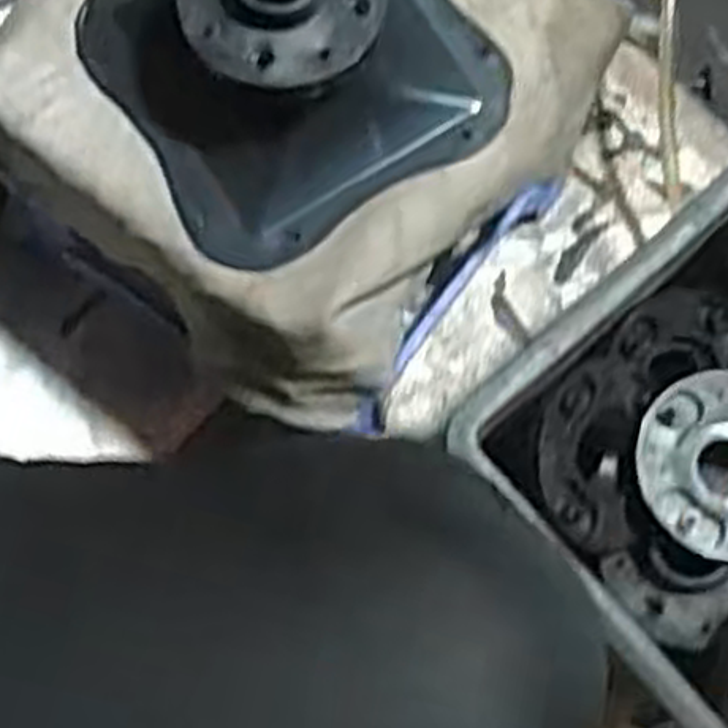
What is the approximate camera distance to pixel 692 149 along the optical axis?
0.876 m

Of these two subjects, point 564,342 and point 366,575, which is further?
point 564,342

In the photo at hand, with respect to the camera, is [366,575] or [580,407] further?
[580,407]

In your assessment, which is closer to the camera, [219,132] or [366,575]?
[366,575]

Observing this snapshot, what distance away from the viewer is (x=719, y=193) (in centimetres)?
62.9

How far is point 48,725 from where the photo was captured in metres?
0.419

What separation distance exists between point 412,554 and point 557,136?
1.026ft

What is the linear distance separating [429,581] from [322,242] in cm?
24.1

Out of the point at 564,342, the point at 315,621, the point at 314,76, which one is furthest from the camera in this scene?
the point at 564,342

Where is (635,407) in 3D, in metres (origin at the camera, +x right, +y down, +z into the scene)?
(0.142, 0.023, 0.635)

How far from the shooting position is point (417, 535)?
1.399ft

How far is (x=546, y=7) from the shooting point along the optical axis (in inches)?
25.00

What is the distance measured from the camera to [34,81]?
0.631 m

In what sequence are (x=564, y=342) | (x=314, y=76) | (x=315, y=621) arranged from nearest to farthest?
(x=315, y=621), (x=314, y=76), (x=564, y=342)

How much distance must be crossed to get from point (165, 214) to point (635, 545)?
0.975 ft

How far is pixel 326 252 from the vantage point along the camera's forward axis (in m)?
0.608

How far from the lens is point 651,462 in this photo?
61.0 centimetres

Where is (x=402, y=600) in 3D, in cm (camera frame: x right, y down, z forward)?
(1.3, 7.9, 41.3)

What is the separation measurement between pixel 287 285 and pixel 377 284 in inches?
1.78

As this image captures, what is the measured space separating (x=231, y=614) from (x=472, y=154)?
0.291 m

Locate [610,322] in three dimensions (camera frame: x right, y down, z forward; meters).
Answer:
(0.125, -0.021, 0.617)

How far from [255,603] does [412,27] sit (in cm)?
32.9

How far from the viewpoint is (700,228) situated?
0.624 m
